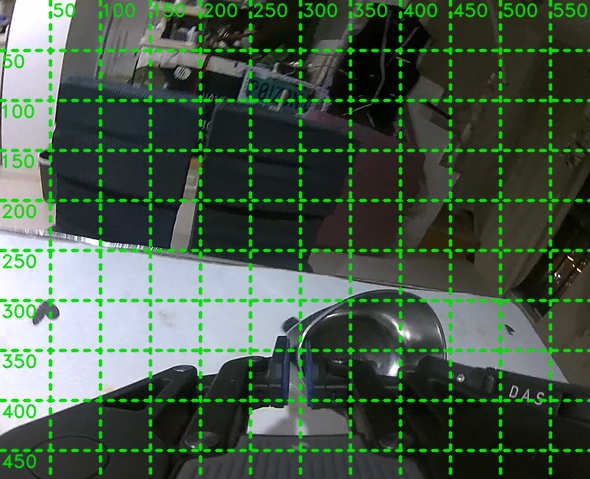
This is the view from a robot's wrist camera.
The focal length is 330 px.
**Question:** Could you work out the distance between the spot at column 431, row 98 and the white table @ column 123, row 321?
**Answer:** Approx. 1.82 m

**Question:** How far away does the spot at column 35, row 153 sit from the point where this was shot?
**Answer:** Approx. 1.33 m

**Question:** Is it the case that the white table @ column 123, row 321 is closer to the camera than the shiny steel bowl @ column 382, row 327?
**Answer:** Nope

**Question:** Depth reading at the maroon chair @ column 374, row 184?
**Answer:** Approx. 1.65 m

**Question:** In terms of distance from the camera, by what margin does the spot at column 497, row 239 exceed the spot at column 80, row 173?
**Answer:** Approx. 1.58 m

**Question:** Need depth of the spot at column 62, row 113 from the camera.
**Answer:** Approx. 0.54 m

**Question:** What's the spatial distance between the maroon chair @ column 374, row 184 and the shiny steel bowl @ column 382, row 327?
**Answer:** Approx. 1.54 m

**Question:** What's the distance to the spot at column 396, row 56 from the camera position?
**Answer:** Approx. 1.40 m

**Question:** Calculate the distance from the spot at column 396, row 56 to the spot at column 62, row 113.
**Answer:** Approx. 1.46 m

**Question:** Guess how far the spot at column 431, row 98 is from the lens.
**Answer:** Approx. 1.59 m

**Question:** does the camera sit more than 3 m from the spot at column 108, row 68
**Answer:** Nope

